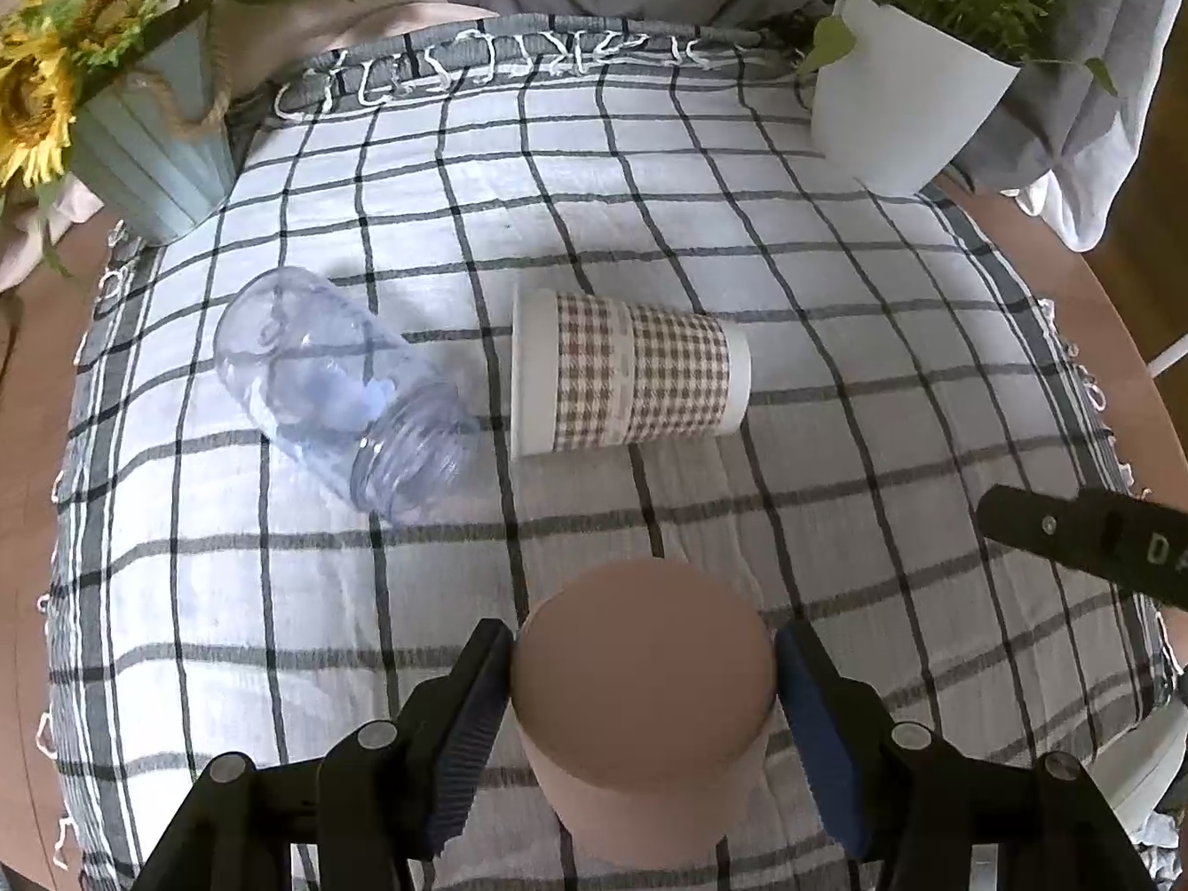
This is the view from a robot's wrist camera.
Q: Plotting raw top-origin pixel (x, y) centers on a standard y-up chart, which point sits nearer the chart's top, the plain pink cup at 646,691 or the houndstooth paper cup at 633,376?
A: the plain pink cup
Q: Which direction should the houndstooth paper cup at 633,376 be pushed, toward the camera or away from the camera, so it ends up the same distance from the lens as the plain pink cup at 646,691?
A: toward the camera
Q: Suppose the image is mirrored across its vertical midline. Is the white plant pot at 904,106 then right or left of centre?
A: left
